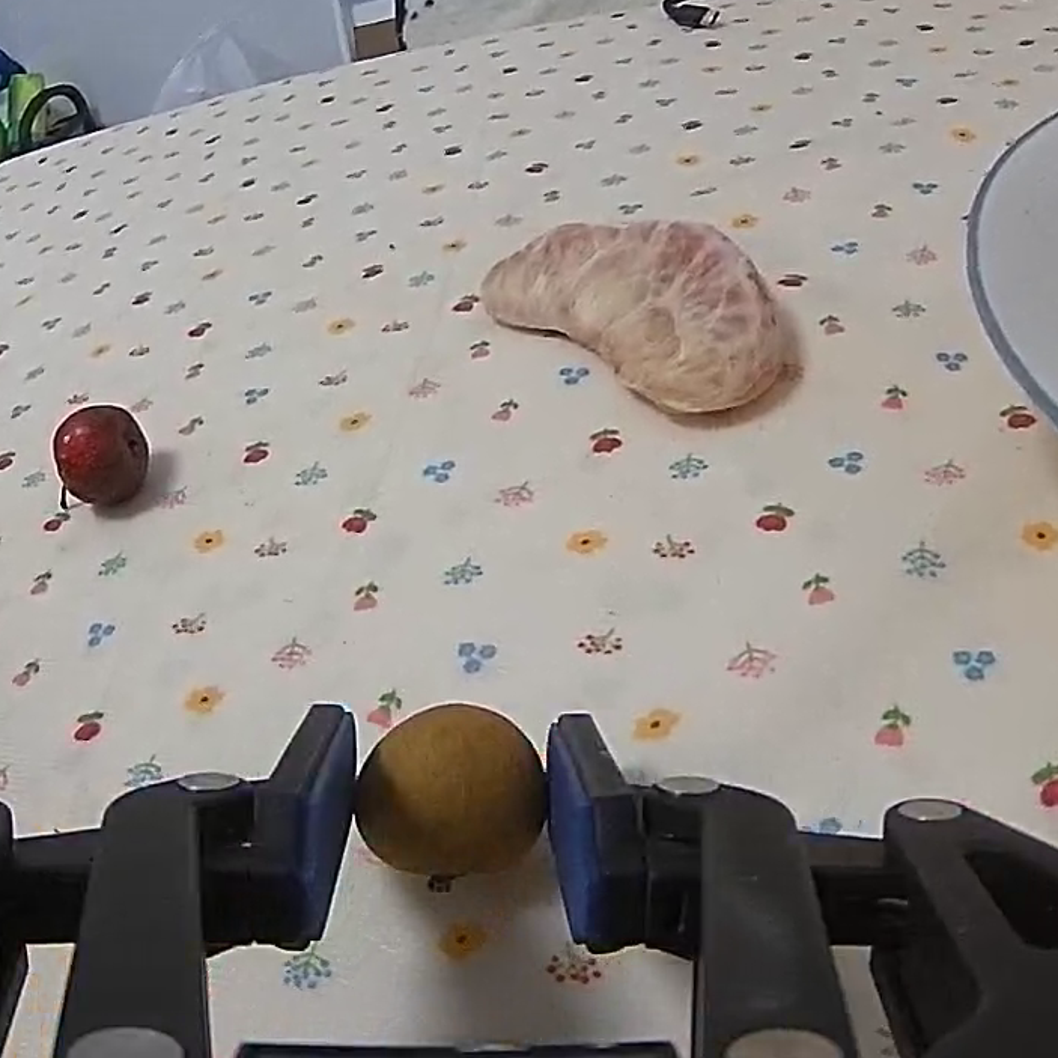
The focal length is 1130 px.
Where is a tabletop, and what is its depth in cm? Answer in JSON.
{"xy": [729, 617], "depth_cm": 19.7}
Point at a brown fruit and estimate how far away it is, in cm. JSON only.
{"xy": [450, 790], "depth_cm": 12.8}
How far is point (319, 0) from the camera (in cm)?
174.0
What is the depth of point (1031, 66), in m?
0.344
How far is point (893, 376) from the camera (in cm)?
23.7
